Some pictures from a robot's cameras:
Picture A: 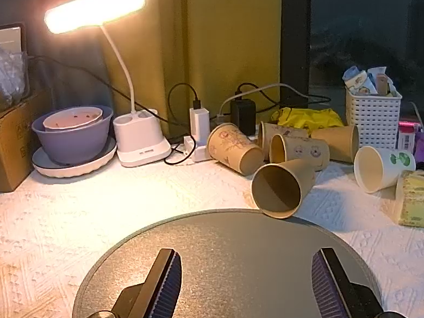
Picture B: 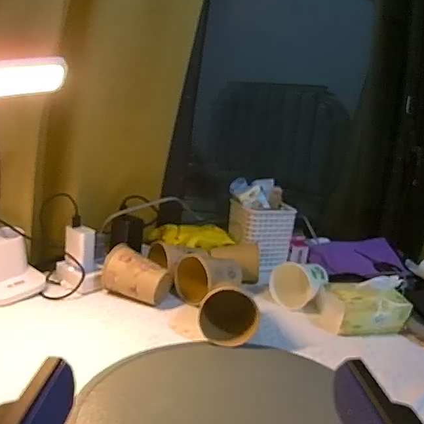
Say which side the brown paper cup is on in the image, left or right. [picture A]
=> right
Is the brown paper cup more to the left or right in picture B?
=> left
